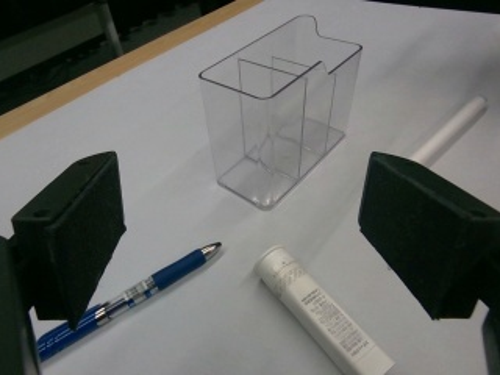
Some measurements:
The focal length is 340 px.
**Question:** If the camera pans steadily, which direction, left or right, keeps the white tube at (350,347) in view the longest?
[A] left
[B] right
**Answer:** B

**Question:** Say someone nudges the white tube straight away from the middle of the picture. Would it slide right or left?
[A] left
[B] right
**Answer:** B

